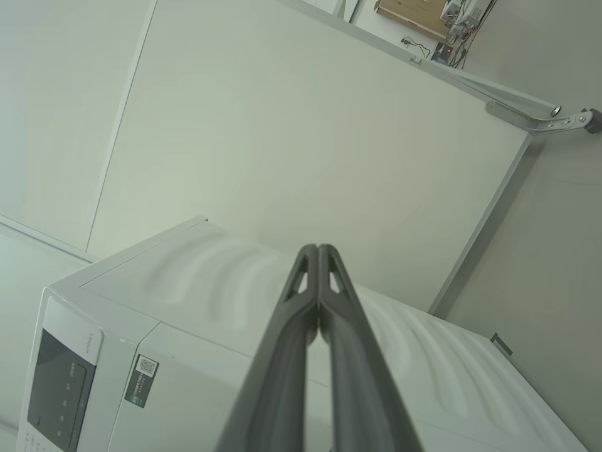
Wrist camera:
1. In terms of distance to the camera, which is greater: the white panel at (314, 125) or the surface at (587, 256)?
The white panel at (314, 125)
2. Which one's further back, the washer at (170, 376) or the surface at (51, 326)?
The surface at (51, 326)
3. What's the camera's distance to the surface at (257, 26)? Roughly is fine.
Around 81 cm
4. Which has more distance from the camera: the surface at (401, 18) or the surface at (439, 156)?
The surface at (401, 18)
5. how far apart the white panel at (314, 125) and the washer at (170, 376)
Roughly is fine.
Around 72 cm
